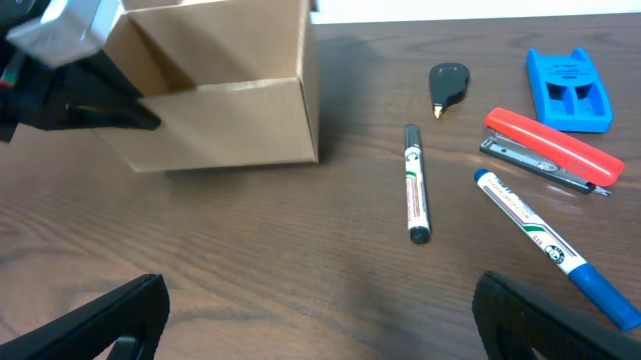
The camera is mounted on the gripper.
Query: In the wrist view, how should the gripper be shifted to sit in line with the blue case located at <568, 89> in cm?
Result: 24.3 centimeters right / 2.0 centimeters up.
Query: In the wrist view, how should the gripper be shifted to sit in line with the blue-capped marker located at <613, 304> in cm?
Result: 17.2 centimeters right / 7.4 centimeters down.
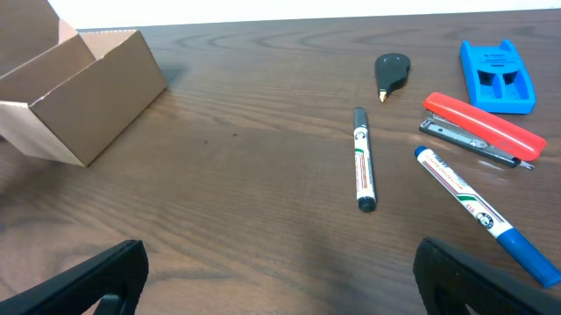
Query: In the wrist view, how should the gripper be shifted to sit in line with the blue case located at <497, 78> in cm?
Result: 24.1 centimeters right / 2.1 centimeters up.
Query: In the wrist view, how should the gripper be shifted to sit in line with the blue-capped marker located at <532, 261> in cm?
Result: 17.1 centimeters right / 7.2 centimeters down.
